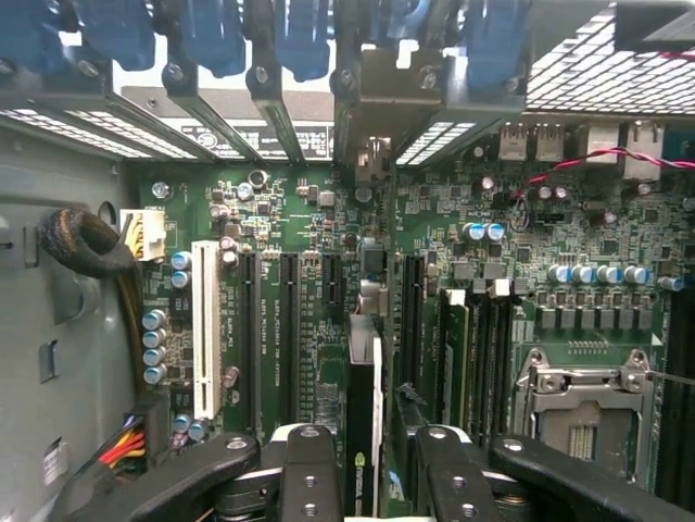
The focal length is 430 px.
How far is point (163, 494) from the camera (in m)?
0.08
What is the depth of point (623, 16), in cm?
8.3
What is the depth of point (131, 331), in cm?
21.0
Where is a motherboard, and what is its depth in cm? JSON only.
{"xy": [497, 288], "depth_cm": 20.1}
